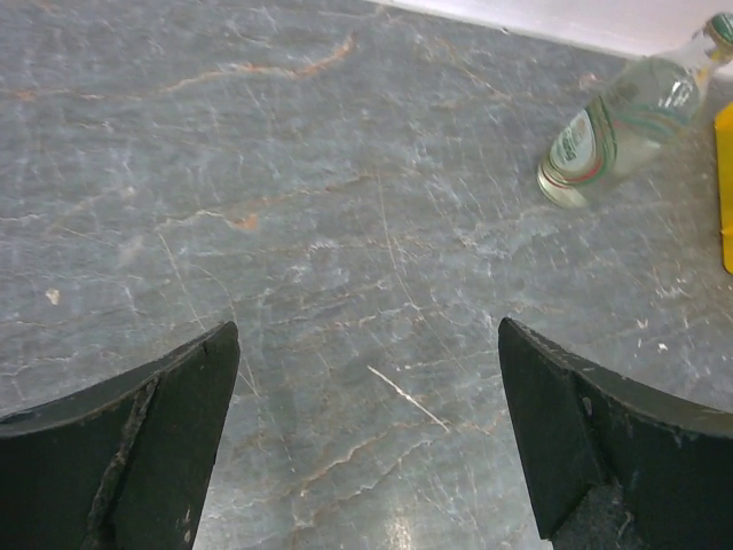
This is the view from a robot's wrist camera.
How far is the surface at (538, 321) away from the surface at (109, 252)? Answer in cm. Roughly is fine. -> 31 centimetres.
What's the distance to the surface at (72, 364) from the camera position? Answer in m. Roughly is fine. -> 0.26 metres.
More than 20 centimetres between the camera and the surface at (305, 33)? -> Yes.
